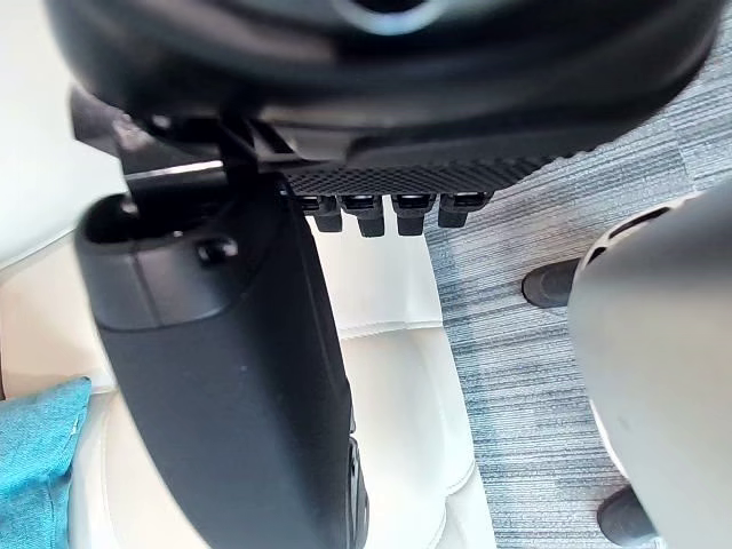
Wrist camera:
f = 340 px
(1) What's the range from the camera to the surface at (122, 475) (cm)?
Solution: 33 centimeters
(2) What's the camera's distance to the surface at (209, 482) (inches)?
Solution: 2 inches
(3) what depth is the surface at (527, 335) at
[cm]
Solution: 58 centimeters
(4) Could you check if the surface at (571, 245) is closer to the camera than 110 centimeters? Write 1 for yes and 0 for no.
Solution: 1
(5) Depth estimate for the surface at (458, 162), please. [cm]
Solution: 7 centimeters
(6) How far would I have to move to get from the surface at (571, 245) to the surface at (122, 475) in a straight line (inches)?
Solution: 25 inches
